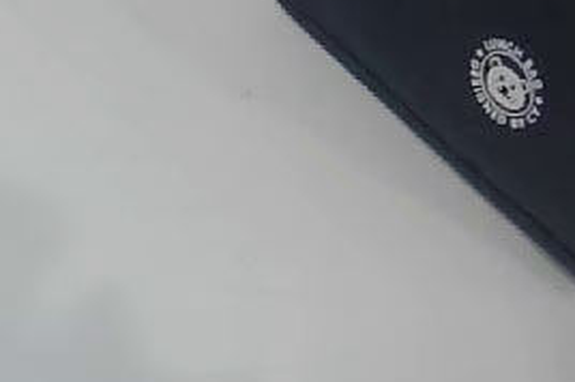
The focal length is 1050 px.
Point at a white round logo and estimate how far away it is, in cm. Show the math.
Location: (507, 84)
Edge pixels: (485, 40), (527, 125)
Size in the image = sqrt((527 - 485)^2 + (125 - 40)^2) = 95 px
Real size ≈ 2.7 cm
Distance from the camera = focal length * real size / size in the image = 1050 * 2.7 / 95 = 29.8 cm
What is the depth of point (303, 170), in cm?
35.1
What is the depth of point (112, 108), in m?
0.37
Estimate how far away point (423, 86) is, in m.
0.33
